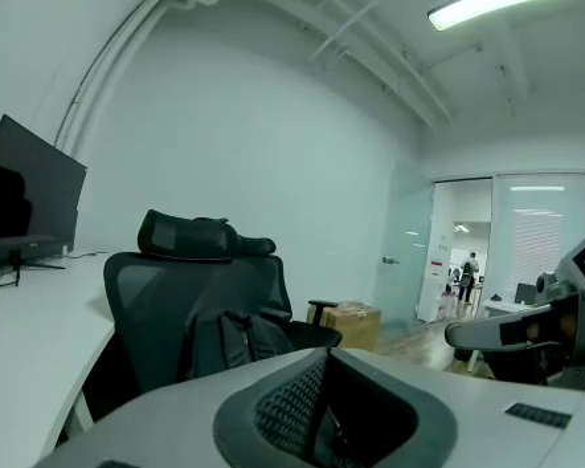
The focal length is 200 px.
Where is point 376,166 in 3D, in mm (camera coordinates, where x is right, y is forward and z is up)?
(1154, 2604, 979)

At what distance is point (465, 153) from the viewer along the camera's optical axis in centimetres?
244.1

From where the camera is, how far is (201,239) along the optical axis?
0.767m

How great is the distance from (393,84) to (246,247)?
3030 millimetres

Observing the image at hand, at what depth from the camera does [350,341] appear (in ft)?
5.958

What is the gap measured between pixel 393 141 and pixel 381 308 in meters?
2.633

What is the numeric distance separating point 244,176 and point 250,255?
0.679 meters

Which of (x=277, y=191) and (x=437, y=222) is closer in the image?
(x=277, y=191)

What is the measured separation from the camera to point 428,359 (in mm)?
1729

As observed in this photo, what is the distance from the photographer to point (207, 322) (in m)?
0.540

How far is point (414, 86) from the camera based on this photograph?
8.093ft

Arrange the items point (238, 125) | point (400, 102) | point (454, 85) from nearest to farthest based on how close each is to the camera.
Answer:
1. point (238, 125)
2. point (454, 85)
3. point (400, 102)

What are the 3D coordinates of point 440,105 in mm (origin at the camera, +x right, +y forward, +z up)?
(2309, 2472, 2212)

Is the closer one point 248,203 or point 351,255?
point 248,203

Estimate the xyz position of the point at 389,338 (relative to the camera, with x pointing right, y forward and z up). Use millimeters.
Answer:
(1322, 2326, -1457)

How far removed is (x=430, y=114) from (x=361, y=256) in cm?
298.4

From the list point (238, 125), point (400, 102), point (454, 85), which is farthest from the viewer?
point (400, 102)

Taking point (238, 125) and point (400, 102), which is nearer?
point (238, 125)

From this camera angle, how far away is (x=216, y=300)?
0.688 metres

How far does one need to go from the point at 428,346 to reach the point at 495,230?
1929 millimetres

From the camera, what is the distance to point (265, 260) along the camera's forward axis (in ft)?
5.851

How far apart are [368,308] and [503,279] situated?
1.931 meters

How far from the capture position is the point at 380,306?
8.429ft
